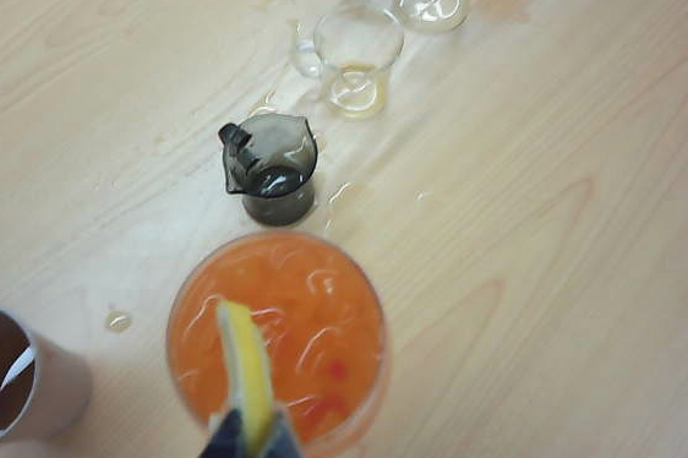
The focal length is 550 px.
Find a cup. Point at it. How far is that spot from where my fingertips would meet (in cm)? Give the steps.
Where the fingertips would meet: at (252, 434), depth ≈ 9.5 cm
Cup: at (351, 52), depth ≈ 44.4 cm
Forward = object depth - fingertip depth = 44.4 - 9.5 = 34.9 cm
Right of the fingertips ≈ 4.5 cm
Down from the fingertips ≈ -16.6 cm
Straight-line distance = √(forward² + right² + down²) = √(34.9² + 4.5² + (-16.6)²) = 38.9 cm
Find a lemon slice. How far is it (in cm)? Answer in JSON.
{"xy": [251, 397], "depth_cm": 10.4}
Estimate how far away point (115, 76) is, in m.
0.443
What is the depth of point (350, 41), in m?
0.448
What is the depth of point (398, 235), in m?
0.383
